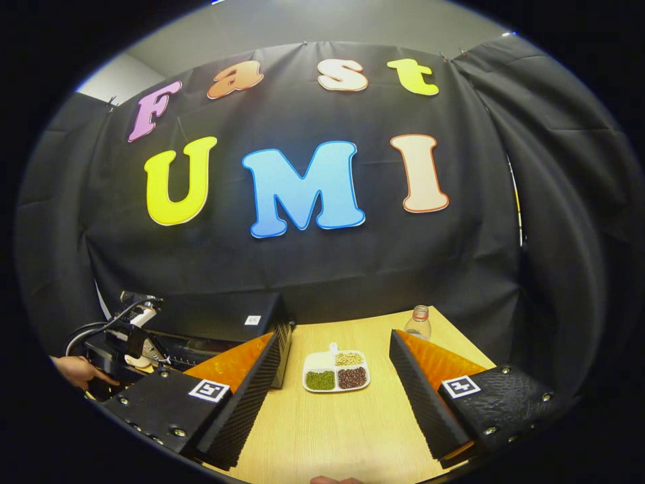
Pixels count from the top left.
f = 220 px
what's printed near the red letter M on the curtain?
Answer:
The letter M is blue, not red, and it sits between a U and an I.
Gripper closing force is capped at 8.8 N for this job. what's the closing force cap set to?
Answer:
The closing force is capped at 8.8 N.
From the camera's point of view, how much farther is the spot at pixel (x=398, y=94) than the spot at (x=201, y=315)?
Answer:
13.3 cm
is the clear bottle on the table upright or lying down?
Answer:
upright
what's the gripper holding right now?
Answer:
nothing, jaws are open
